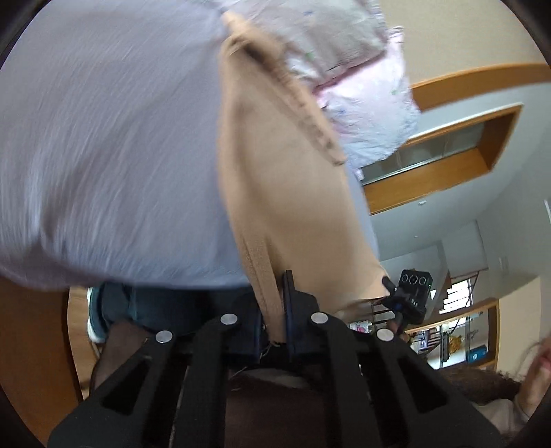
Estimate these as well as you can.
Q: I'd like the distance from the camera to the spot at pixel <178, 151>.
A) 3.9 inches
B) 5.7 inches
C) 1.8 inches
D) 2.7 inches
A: A
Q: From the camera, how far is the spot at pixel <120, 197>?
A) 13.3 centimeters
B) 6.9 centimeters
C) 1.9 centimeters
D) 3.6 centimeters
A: B
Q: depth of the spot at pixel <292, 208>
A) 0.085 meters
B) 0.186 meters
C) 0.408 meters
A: B
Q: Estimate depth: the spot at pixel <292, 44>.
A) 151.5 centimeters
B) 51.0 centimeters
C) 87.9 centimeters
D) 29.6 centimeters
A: D
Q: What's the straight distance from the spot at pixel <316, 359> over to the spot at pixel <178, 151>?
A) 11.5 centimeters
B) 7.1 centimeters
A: A
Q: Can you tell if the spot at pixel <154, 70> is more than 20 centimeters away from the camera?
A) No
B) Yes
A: A
